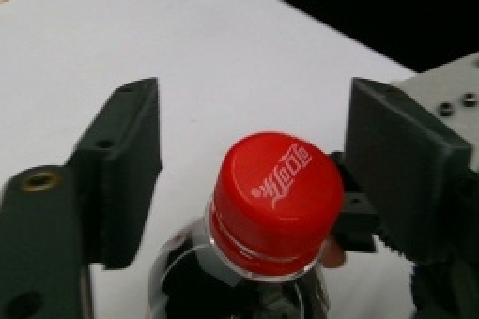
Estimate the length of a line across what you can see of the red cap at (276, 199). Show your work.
Physical size ≈ 4.3 cm
Opposite edges: (252, 273), (297, 139)
Size in the image = √((297 - 252)² + (273 - 139)²) = 141 px
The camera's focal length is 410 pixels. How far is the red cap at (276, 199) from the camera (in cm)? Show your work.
Depth = focal length × physical size / size in the image = 410 × 4.3 / 141 = 12.5 cm
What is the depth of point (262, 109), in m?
0.40
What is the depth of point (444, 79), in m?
0.14
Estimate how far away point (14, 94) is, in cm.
36.1
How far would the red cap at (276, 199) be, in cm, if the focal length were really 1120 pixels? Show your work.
Depth = focal length × physical size / size in the image = 1120 × 4.3 / 141 = 34.2 cm
